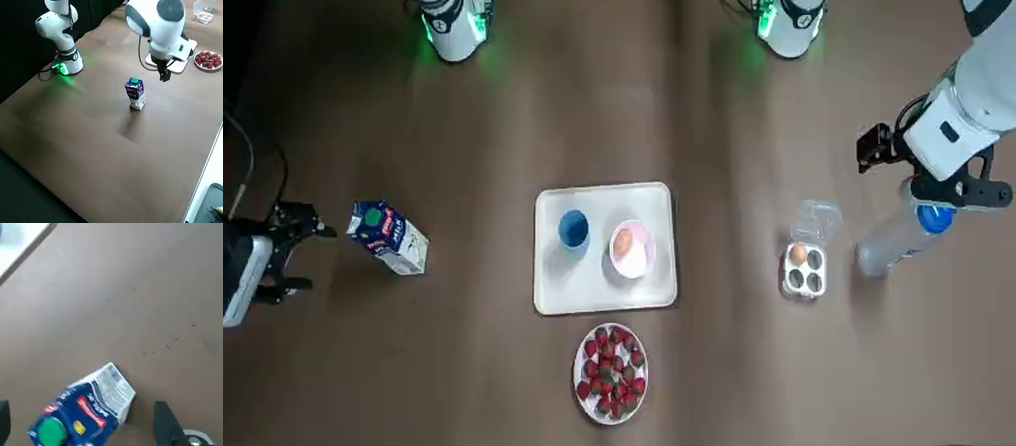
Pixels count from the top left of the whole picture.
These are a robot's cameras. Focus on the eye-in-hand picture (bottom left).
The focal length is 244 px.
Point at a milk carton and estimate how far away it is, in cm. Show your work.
Location: (81, 421)
Edge pixels: (59, 395), (105, 442)
Size in pixels = sqrt((105 - 59)**2 + (442 - 395)**2) = 66 px
Physical size ~ 7.7 cm
Distance = focal length * physical size / size in pixels = 244 * 7.7 / 66 = 28.5 cm
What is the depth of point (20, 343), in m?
0.53
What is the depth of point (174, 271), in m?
0.43
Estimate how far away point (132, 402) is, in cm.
43.7
